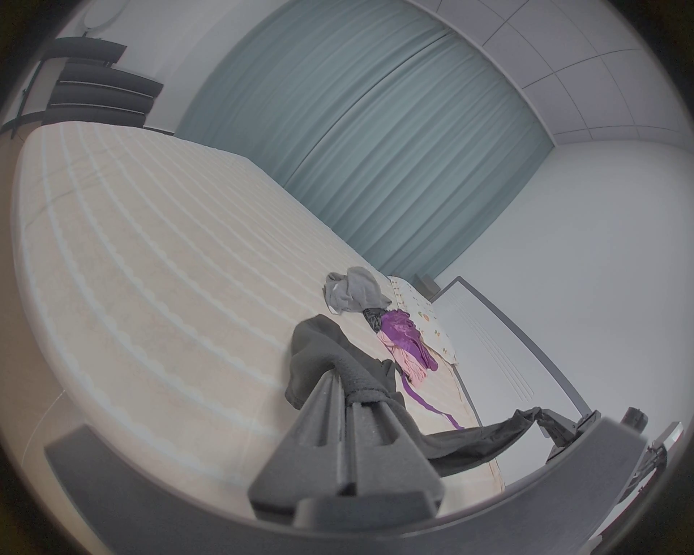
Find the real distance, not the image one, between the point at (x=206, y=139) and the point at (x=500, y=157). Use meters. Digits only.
2.97

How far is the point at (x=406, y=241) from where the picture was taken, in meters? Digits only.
1.70

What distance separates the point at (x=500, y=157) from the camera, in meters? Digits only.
1.29

